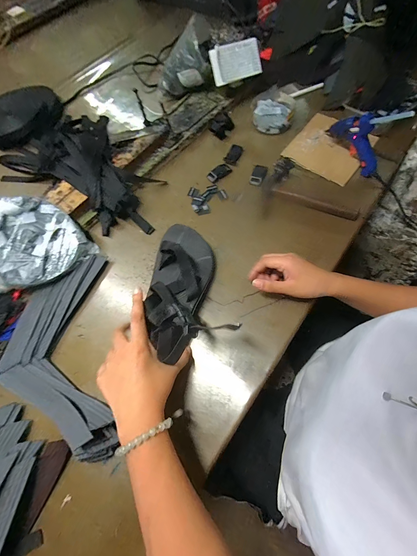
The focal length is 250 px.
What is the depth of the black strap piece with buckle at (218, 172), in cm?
53.4
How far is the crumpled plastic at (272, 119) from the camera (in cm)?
57.6
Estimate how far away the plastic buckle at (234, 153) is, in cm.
54.6
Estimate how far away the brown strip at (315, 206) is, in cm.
48.2
